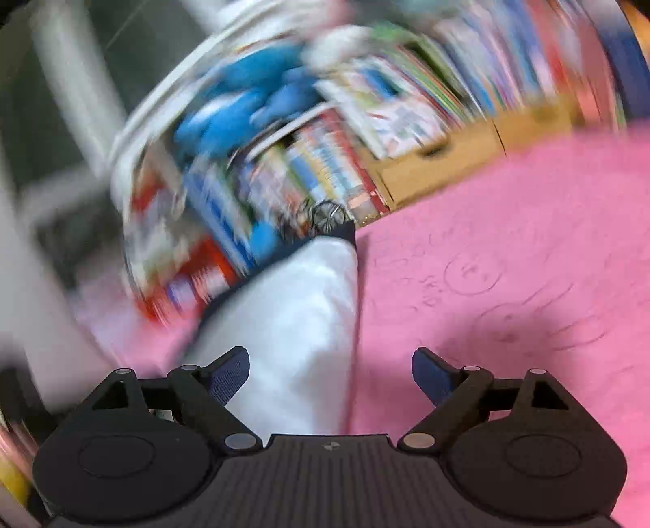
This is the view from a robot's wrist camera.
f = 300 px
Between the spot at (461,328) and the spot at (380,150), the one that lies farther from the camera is the spot at (380,150).
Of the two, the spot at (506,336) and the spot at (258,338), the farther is the spot at (258,338).
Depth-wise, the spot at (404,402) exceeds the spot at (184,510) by 152 mm.
